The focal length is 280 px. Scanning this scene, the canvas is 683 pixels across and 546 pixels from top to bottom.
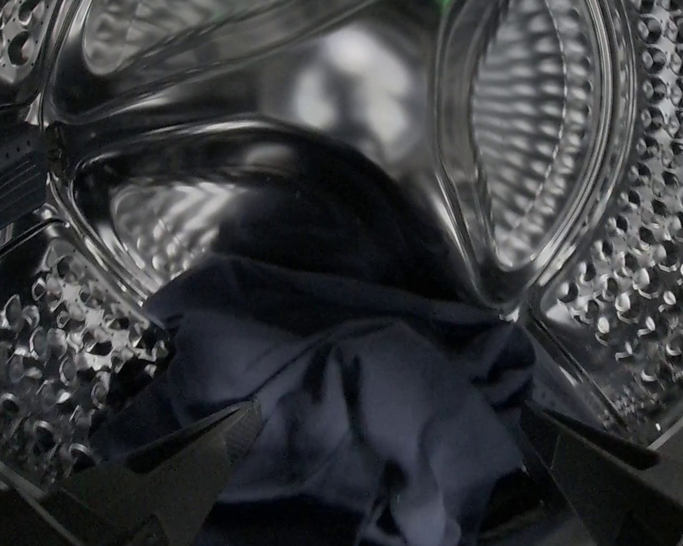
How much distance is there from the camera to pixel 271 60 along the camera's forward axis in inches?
5.51

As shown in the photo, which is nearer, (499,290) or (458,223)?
(458,223)

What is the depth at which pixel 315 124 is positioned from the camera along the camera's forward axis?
16.3 centimetres

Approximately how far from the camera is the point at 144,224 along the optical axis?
19.9 centimetres

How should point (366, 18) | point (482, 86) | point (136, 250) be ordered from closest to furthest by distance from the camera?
point (366, 18), point (482, 86), point (136, 250)

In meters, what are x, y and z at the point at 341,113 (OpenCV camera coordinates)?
(-0.002, -0.099, 0.159)

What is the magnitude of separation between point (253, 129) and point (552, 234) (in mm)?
270

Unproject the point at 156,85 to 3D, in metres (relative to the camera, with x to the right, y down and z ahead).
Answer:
(-0.129, -0.123, 0.148)

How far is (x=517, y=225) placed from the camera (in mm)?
220

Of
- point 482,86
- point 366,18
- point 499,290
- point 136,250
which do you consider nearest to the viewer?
point 366,18

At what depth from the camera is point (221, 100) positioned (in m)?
0.15

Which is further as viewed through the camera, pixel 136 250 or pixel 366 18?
pixel 136 250

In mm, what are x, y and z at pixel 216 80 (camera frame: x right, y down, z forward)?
(-82, -119, 147)

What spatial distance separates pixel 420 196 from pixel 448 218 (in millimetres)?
31

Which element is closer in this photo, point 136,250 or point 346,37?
point 346,37

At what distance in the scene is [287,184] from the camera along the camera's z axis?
188mm

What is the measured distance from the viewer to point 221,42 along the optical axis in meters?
0.14

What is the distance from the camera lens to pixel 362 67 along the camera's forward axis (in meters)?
0.14

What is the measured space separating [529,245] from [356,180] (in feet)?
0.59

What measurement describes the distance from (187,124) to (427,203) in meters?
0.18

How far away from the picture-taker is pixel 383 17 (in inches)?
4.83

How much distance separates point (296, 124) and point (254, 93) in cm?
3.3

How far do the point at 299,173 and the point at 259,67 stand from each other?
0.240 feet
